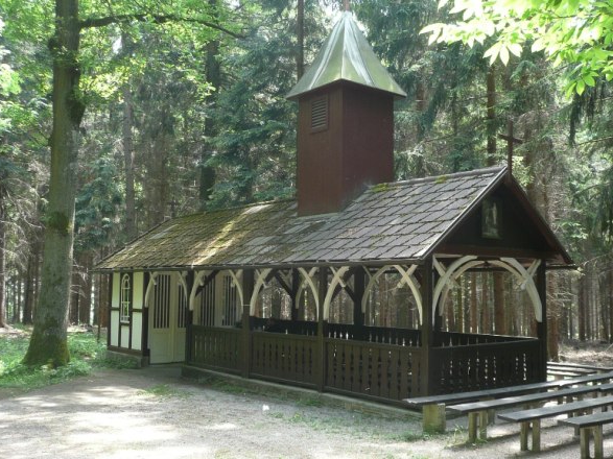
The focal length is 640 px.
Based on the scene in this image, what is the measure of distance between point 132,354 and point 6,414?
22.8 ft

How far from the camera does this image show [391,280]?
25.8 metres

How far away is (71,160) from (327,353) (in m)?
7.51

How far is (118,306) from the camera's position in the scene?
18150 mm

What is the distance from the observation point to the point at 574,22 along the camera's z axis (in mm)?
6221

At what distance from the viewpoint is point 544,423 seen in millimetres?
8971

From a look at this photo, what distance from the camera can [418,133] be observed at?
20372 mm

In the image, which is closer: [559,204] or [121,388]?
[121,388]

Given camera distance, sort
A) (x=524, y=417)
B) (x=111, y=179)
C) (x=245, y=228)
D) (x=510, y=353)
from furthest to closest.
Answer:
1. (x=111, y=179)
2. (x=245, y=228)
3. (x=510, y=353)
4. (x=524, y=417)

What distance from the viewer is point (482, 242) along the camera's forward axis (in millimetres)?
10378

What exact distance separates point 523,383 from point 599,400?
2.85 m

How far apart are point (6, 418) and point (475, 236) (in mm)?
7789

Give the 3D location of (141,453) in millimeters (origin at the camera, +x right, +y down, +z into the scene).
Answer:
(-1924, 2617, 7517)

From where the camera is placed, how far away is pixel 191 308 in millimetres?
14957

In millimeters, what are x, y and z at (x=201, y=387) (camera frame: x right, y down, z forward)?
(-2185, 3286, 13309)

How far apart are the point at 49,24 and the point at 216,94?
9.84 m

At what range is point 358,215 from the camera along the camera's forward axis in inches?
478

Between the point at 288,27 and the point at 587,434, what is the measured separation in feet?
61.6

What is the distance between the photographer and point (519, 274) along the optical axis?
443 inches

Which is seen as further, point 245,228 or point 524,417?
point 245,228

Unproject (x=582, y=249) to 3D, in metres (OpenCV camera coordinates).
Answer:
(10.30, 0.76, 23.29)

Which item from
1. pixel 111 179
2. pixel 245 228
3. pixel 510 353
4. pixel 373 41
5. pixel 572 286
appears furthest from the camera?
pixel 572 286

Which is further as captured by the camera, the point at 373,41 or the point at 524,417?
the point at 373,41
